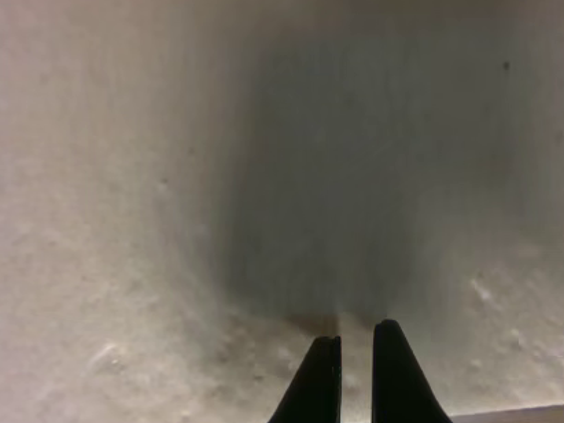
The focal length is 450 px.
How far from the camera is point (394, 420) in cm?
5.9

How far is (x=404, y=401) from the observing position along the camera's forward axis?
0.064 m

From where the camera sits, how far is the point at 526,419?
0.786 feet

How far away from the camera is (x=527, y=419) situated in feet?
0.785
